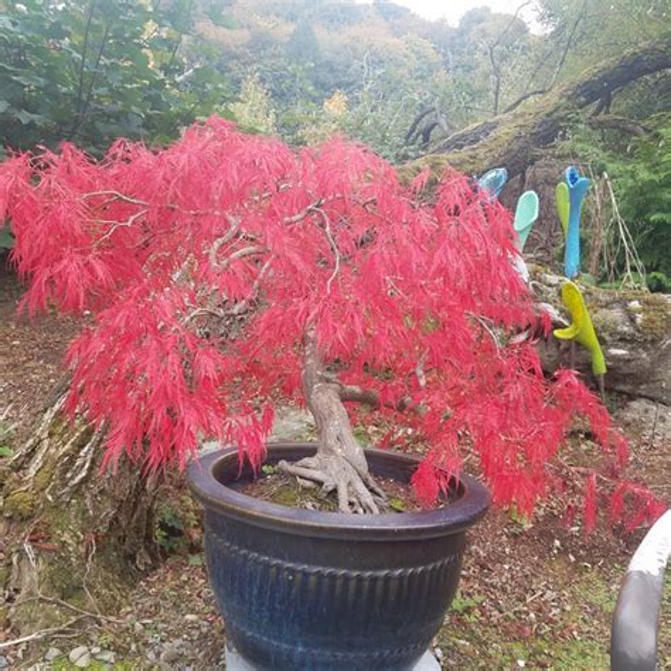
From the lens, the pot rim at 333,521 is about 5 feet away.
